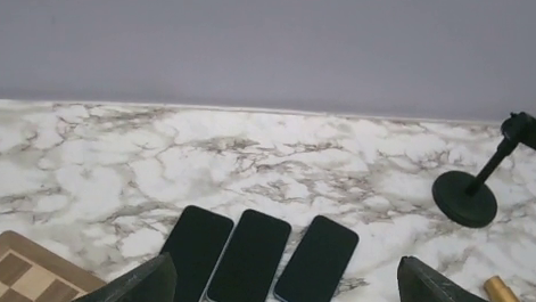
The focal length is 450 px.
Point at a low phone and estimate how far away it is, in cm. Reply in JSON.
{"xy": [196, 241], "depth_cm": 56.0}
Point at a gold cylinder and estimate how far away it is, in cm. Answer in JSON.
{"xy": [500, 292], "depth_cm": 61.5}
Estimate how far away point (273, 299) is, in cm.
55.0
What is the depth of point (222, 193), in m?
0.628
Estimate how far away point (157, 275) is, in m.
0.134
